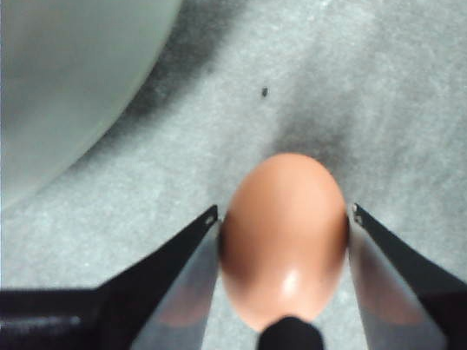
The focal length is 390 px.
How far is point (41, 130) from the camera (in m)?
0.116
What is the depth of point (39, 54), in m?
0.129
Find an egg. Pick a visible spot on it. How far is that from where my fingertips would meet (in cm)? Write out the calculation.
Where the fingertips would meet: at (284, 215), depth: about 13.4 cm
Egg: at (284, 227), depth: about 10.9 cm
Forward = object depth - fingertip depth = 10.9 - 13.4 = -2.5 cm
Right of the fingertips: about 0.0 cm
Down from the fingertips: about -0.1 cm
Straight-line distance = sqrt(forward^2 + right^2 + down^2) = sqrt((-2.5)^2 + 0.0^2 + (-0.1)^2) = 2.5 cm
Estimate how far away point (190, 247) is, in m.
0.098
